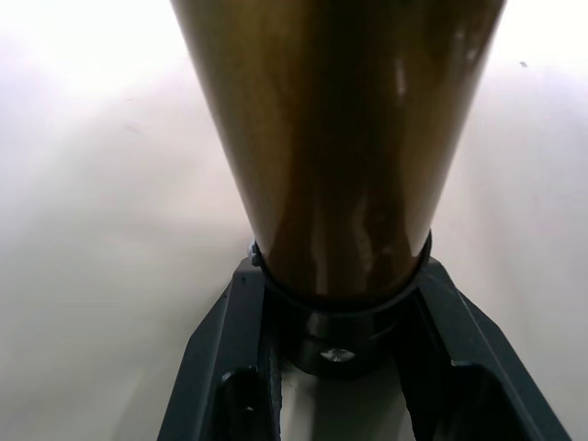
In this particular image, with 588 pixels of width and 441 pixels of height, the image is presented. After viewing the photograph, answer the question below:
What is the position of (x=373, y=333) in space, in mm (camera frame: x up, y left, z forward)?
(-21, -15, 68)

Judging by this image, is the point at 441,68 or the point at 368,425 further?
the point at 368,425

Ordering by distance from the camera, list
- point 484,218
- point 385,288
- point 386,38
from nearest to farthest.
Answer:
point 386,38, point 385,288, point 484,218

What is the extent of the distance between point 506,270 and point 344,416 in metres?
0.06

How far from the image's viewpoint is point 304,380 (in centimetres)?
8.3

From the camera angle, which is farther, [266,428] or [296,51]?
[266,428]

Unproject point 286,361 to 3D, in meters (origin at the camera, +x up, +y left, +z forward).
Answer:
(-0.032, 0.002, 0.083)

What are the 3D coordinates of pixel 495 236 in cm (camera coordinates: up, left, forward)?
(-0.5, -6.3, 11.2)

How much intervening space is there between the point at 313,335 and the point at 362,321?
0.035 feet

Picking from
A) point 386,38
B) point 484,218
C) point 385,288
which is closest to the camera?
point 386,38

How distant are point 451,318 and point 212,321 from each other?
0.04m

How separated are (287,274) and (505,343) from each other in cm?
3.9

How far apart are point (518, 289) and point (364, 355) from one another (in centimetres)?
5.8

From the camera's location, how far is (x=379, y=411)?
81mm

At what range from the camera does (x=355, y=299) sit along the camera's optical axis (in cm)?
6.1

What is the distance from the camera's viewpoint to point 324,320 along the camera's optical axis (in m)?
0.06

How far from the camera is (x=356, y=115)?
0.04m

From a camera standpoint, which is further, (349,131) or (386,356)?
(386,356)

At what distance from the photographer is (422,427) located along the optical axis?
67mm

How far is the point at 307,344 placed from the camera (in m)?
0.07

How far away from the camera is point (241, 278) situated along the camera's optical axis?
71 mm

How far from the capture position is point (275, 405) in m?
0.06

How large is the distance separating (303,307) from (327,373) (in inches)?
0.96
